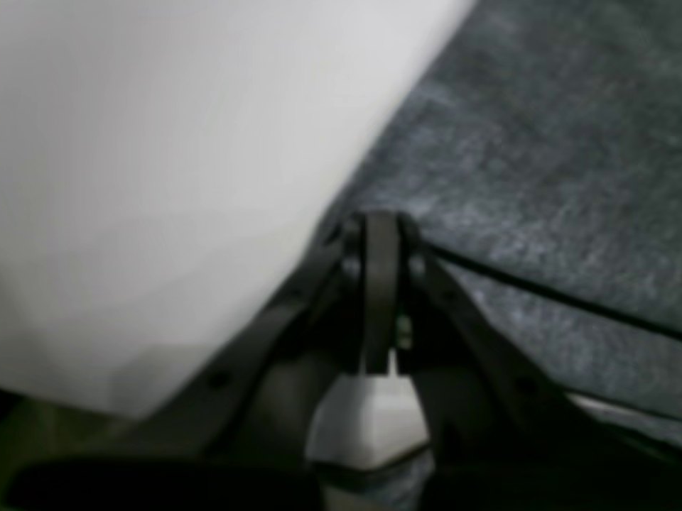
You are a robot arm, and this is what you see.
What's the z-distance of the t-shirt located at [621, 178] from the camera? approx. 114 millimetres
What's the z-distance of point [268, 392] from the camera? approx. 66 millimetres
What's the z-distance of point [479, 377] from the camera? approx. 65 millimetres
